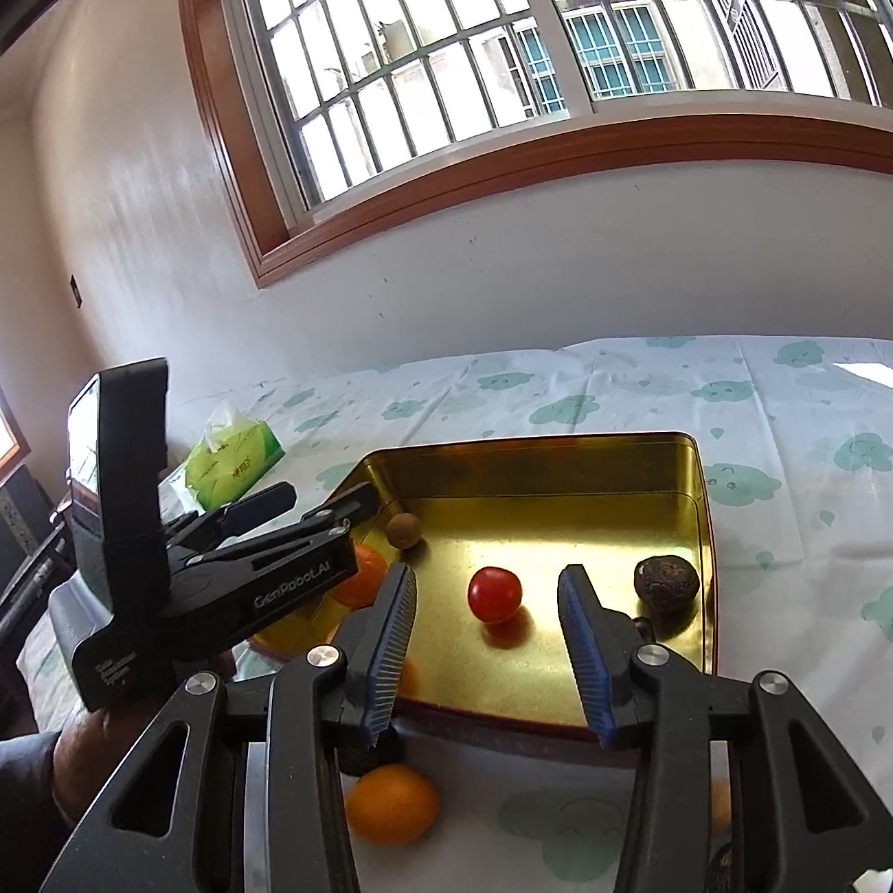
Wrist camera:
(1) Is the red tomato more than 4 centimeters in width? Return a boolean.
Solution: False
(2) Find which of the small dark round fruit at (668, 584) and the gold tray lies farther from the camera.
Solution: gold tray
(3) The red tomato is how far from the camera? I need it in centimeters. Digits only.
Solution: 19.9
(4) The red tomato at (492, 590) is how far from the orange at (358, 590)? I need it in centimeters. Digits only.
Solution: 8.8
